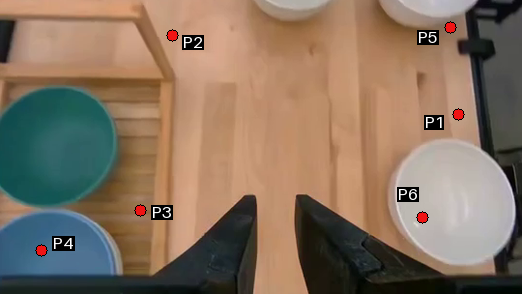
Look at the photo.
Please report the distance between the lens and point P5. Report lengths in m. 0.523
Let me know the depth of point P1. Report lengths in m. 0.490
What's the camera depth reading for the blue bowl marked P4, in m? 0.362
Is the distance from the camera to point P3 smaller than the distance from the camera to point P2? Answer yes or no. Yes
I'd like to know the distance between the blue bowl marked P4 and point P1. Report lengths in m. 0.608
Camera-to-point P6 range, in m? 0.433
